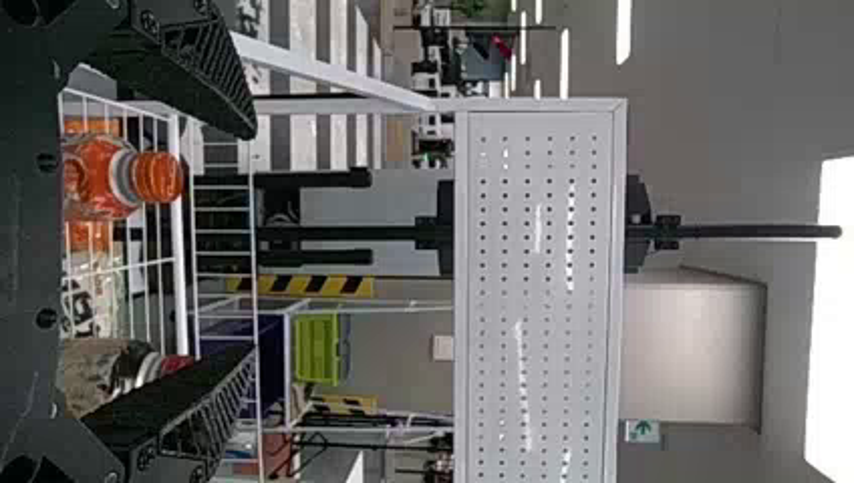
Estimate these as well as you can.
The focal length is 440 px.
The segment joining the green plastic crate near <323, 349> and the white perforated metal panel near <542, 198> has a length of 164.2 centimetres.
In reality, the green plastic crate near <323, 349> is 23.6 centimetres wide.
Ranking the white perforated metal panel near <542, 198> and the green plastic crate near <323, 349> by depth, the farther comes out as the green plastic crate.
